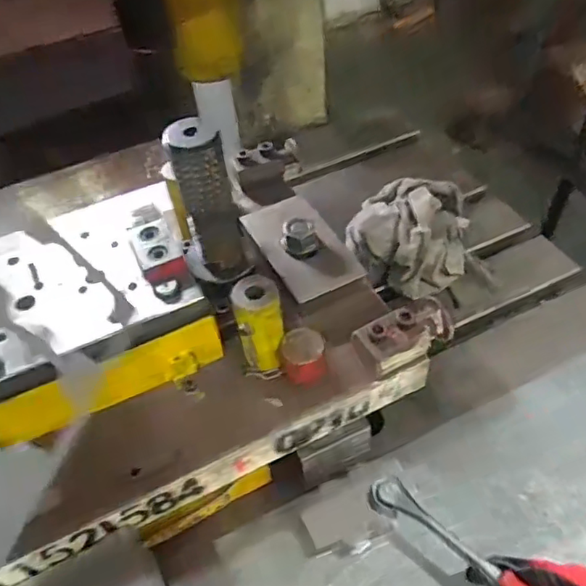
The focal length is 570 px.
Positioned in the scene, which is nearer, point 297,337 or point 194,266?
point 297,337

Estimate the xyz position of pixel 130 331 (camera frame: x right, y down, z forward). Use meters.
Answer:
(-0.128, 0.030, 0.449)

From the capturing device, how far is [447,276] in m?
0.754

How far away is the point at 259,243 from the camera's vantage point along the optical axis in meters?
0.640

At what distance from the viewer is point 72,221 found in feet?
1.926

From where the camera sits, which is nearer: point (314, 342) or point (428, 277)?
point (314, 342)

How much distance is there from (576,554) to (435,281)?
0.349 meters

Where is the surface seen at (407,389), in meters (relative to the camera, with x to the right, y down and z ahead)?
(0.113, 0.095, 0.562)

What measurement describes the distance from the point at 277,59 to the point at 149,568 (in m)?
0.777

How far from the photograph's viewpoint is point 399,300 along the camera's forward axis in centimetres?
76.8

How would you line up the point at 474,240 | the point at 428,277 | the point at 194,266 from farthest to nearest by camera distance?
1. the point at 474,240
2. the point at 428,277
3. the point at 194,266

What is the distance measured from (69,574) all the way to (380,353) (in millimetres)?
321

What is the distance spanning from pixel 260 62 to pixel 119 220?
1.583 feet

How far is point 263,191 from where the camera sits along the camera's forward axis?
0.715 metres

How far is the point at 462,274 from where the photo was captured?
2.466 ft

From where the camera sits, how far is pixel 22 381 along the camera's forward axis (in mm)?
461

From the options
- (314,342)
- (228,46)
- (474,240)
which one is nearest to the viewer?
(228,46)

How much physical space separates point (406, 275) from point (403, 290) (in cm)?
2.5

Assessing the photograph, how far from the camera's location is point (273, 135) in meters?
1.032

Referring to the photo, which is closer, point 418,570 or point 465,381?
point 418,570

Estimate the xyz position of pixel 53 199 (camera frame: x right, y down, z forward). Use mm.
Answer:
(-537, -210, 1275)

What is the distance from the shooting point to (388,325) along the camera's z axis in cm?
52.2

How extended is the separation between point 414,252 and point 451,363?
6.02 inches
